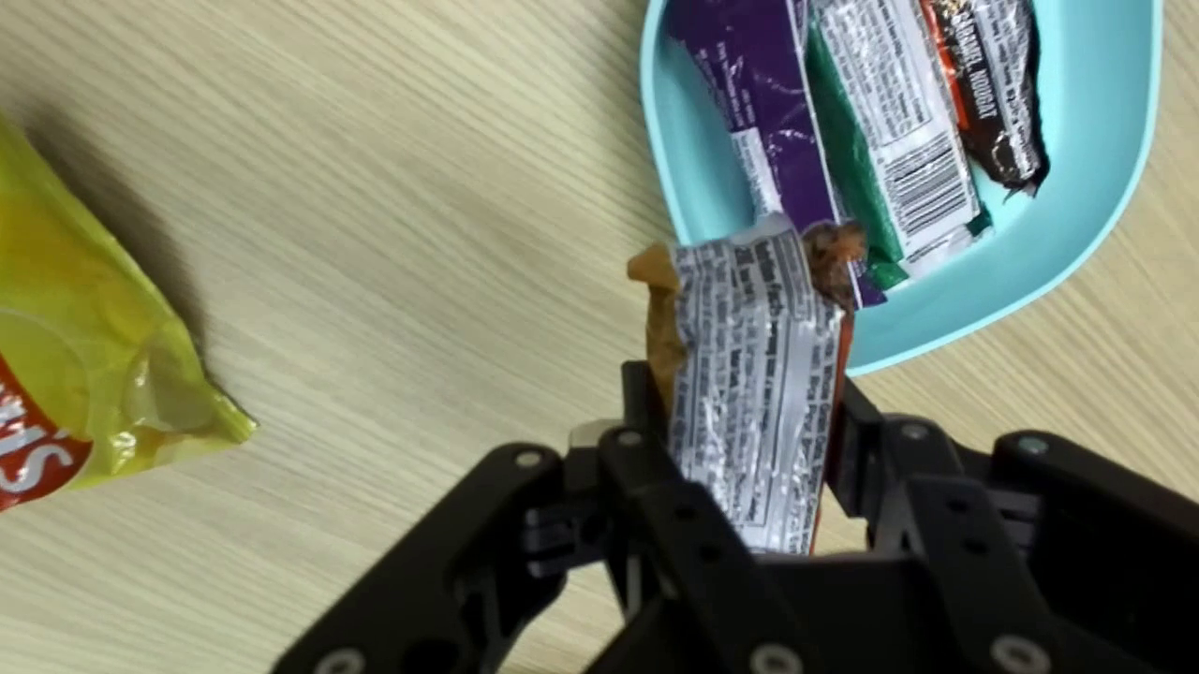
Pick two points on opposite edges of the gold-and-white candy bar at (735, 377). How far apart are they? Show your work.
Actual span ≈ 3.8 cm
Opposite edges: (652, 367), (835, 390)
Span in pixels = √((835 − 652)² + (390 − 367)²) = 184 px
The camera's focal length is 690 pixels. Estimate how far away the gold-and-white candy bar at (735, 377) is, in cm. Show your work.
Depth = focal length × actual span ÷ span in pixels = 690 × 3.8 ÷ 184 = 14.2 cm
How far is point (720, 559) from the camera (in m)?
0.087
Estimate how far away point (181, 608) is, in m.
0.288
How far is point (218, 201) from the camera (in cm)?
22.8
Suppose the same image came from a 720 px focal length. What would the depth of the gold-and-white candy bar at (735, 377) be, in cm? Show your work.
Depth = focal length × actual span ÷ span in pixels = 720 × 3.8 ÷ 184 = 14.9 cm
